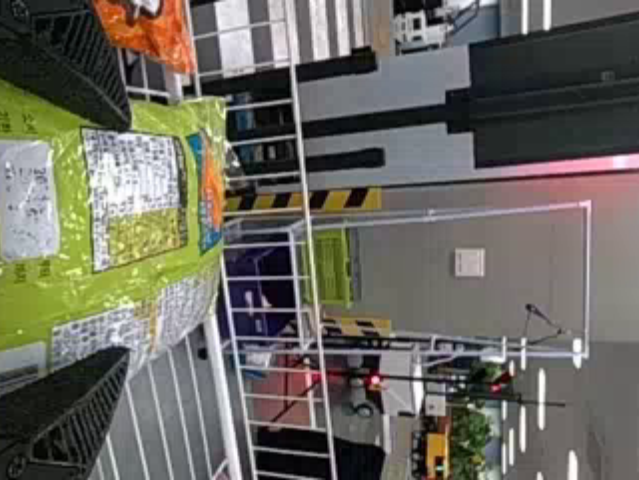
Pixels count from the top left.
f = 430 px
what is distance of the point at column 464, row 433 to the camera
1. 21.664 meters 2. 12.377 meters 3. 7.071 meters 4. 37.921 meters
3
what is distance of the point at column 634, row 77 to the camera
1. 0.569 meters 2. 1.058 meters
2
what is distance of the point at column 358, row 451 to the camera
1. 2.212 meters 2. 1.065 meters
1
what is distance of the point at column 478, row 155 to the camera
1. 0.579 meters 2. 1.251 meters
2
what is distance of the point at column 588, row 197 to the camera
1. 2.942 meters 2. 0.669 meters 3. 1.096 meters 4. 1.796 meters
4
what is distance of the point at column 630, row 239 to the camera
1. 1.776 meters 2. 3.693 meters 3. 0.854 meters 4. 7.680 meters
1
